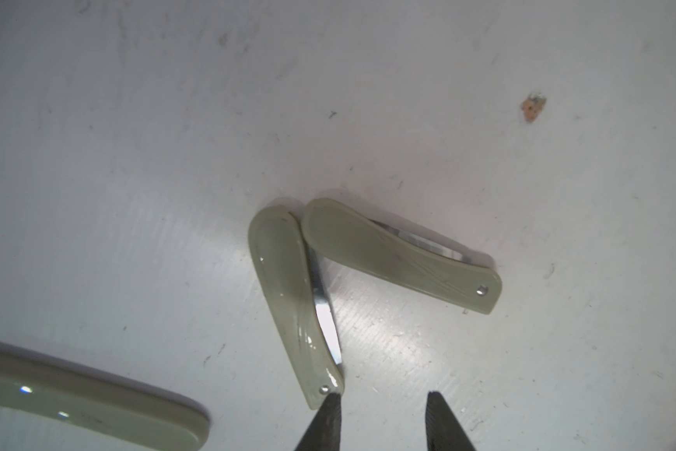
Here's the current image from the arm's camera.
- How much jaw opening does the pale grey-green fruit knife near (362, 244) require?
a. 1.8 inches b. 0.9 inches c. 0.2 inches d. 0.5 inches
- b
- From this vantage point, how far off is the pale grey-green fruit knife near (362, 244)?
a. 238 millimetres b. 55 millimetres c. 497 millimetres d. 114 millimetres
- d
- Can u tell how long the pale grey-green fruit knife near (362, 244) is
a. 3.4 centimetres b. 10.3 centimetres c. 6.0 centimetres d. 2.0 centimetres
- b
